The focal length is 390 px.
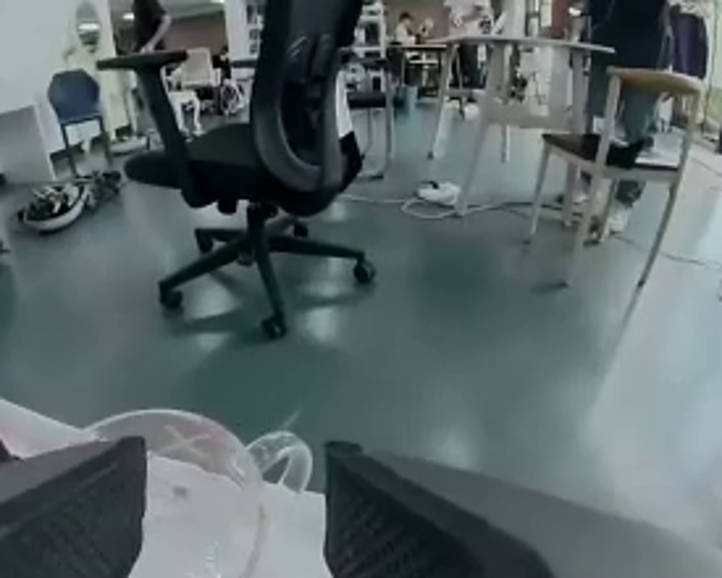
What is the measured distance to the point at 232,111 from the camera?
179.49 inches

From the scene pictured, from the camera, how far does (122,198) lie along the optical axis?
1.903 meters

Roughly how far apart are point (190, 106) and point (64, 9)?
1.590 meters

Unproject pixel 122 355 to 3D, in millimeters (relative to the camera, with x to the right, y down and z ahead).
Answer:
(-626, 196, 927)

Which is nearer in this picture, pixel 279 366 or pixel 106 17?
pixel 279 366

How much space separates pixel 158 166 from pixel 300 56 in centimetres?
45.2

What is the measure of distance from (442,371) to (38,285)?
4.588ft

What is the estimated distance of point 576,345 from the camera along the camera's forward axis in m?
1.106

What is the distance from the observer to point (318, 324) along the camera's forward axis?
111.7 cm

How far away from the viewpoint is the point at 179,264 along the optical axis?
52.70 inches

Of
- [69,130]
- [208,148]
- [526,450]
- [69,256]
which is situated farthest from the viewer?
[69,130]

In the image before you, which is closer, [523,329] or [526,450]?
[526,450]

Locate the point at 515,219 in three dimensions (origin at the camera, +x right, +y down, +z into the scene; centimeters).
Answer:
(70.0, -29.7, 179.4)

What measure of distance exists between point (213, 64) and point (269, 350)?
17.429ft

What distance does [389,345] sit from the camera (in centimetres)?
107.1

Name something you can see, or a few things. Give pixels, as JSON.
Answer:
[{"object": "cup", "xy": [185, 560]}]

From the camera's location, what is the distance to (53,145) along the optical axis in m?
2.543

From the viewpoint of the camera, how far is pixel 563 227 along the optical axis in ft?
5.738
